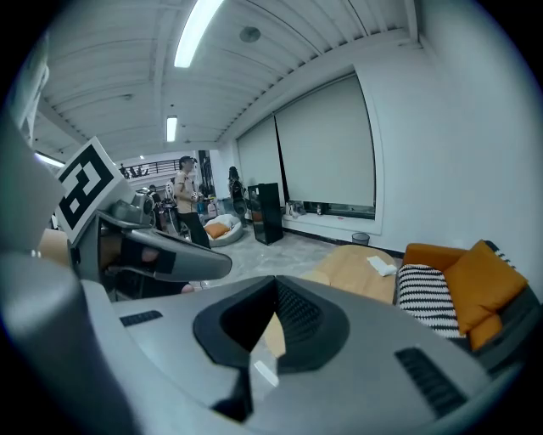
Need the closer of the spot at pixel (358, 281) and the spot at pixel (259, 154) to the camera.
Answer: The spot at pixel (358, 281).
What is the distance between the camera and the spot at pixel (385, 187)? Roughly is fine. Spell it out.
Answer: One hundred nineteen centimetres.
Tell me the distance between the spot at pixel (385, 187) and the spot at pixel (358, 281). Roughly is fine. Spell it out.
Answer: One hundred twenty-one centimetres.
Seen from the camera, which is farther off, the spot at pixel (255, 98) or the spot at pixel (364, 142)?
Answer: The spot at pixel (255, 98).
